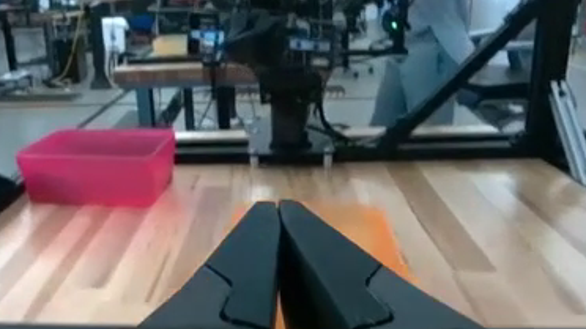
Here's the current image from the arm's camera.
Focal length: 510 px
> what is distance of the spot at pixel (82, 147) to the camera
71.3 centimeters.
> Between the spot at pixel (144, 173) and the spot at pixel (158, 200), what's the distance?
5.1 centimeters.
> The spot at pixel (144, 173) is less than 90 centimeters from camera, true? True or false?
True.
